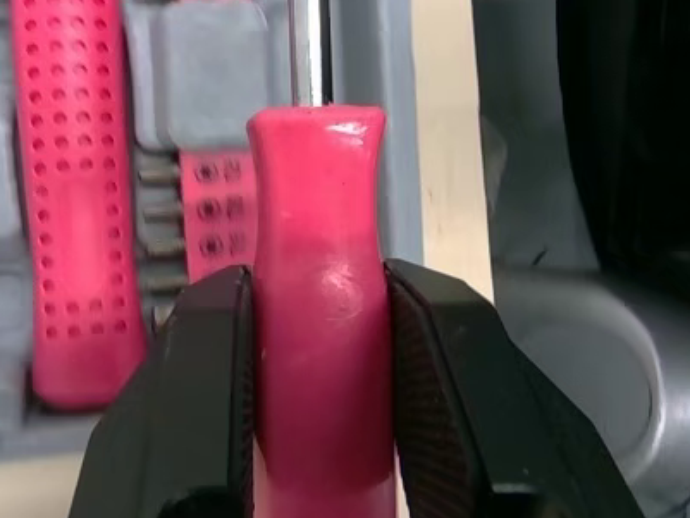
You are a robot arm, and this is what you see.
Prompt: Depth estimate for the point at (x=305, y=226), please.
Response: 8.7 cm

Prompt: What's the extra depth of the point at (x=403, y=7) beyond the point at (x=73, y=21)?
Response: 2.1 cm

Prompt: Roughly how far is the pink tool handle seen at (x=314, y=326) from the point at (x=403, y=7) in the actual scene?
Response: 10.1 cm

